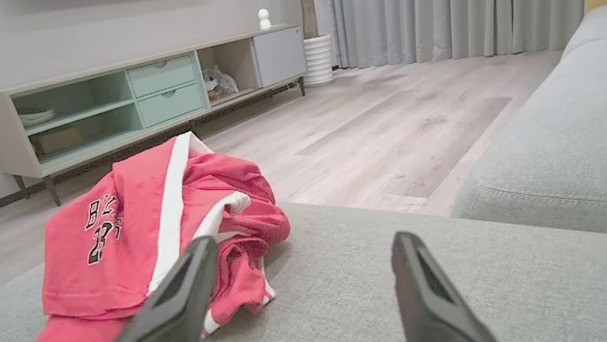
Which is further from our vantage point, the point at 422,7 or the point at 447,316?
the point at 422,7

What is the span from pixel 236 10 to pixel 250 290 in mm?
3086

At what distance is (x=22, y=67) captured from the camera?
2.023m

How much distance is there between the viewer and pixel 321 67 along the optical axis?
343.4cm

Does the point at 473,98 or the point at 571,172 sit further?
the point at 473,98

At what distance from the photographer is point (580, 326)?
9.42 inches

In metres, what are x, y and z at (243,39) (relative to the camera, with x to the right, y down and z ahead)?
(-0.372, -0.796, 2.728)

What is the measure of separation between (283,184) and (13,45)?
144.2 cm

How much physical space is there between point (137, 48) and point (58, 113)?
2.066 ft

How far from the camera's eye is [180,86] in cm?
234.2

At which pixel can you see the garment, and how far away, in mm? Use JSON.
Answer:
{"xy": [132, 239], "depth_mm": 325}

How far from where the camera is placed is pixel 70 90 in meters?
2.169

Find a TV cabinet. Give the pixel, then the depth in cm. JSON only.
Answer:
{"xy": [132, 101], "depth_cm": 212.0}

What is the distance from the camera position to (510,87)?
237.8 centimetres

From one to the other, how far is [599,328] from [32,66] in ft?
7.882

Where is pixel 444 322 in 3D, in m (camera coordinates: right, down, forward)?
(0.025, 0.027, 0.074)

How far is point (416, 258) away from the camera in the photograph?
0.093 meters

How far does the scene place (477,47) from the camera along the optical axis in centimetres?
347.2

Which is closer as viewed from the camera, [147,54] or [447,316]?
[447,316]
